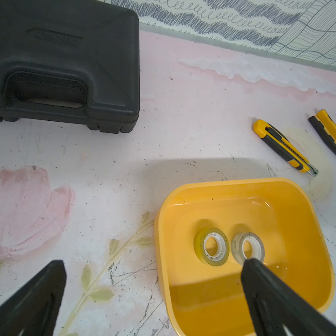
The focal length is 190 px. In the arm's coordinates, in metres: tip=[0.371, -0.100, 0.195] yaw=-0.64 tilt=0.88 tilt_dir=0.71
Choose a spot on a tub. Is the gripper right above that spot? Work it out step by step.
Tub: at (159, 232)
Where the gripper would land: (122, 255)
Error right in the picture ≈ 0.035 m
Error up in the picture ≈ 0.023 m
Picture right, in the arm's axes = (cos(yaw), sin(yaw)) = (cos(-0.64), sin(-0.64)) = (0.802, -0.597)
Picture up, in the arm's axes = (-sin(yaw), cos(yaw)) = (0.597, 0.802)
Move = error right * picture right + error up * picture up = 0.035 * (0.802, -0.597) + 0.023 * (0.597, 0.802) = (0.042, -0.002) m
Target = tip + move = (0.371, -0.100) + (0.042, -0.002) = (0.413, -0.102) m
Distance to move = sqrt(0.042^2 + (-0.002)^2) = 0.042 m
Lined up (within 0.02 m)? 0.042 >= 0.02, so no
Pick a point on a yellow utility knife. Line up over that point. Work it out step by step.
Yellow utility knife: at (284, 148)
Where the gripper would land: (122, 255)
Error right in the picture ≈ 0.300 m
Error up in the picture ≈ 0.173 m
Picture right, in the arm's axes = (cos(yaw), sin(yaw)) = (cos(-0.64), sin(-0.64)) = (0.802, -0.597)
Picture up, in the arm's axes = (-sin(yaw), cos(yaw)) = (0.597, 0.802)
Move = error right * picture right + error up * picture up = 0.300 * (0.802, -0.597) + 0.173 * (0.597, 0.802) = (0.344, -0.040) m
Target = tip + move = (0.371, -0.100) + (0.344, -0.040) = (0.715, -0.140) m
Distance to move = sqrt(0.344^2 + (-0.040)^2) = 0.346 m
Lined up to begin with (within 0.02 m)? 0.346 >= 0.02, so no
